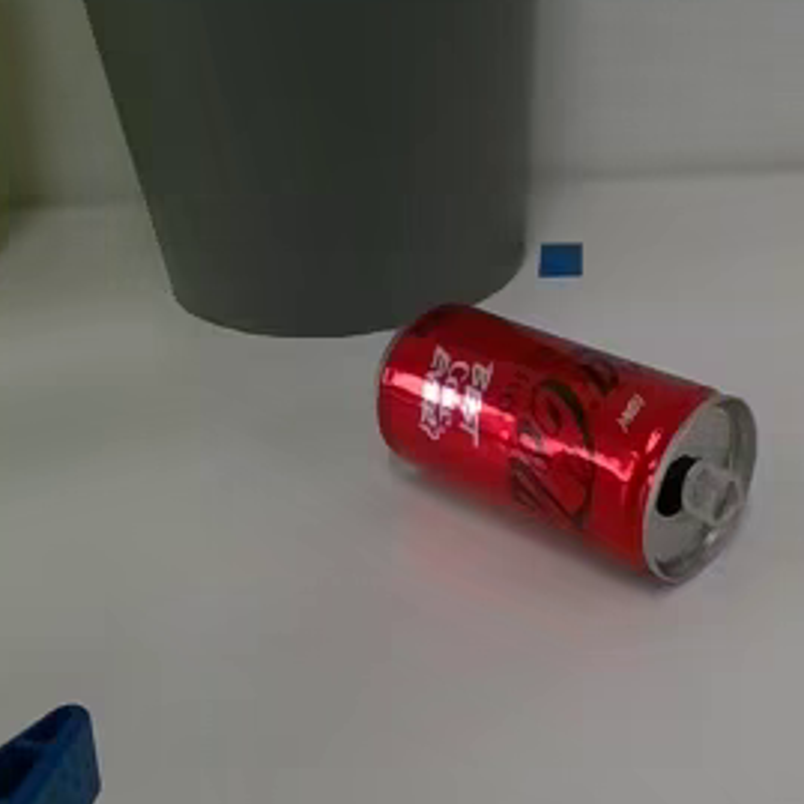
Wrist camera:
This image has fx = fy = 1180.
Prompt: need width of the red can
Roughly is fine. Tell me briefly.
Response: Something like 5 centimetres.

Prompt: What's the camera's distance to the red can? Roughly is fine. Tell me briefly.
Response: Depth: 30 centimetres.

Prompt: How long is the red can? Roughly is fine. Answer in a sentence.
Response: It's about 11 centimetres long.

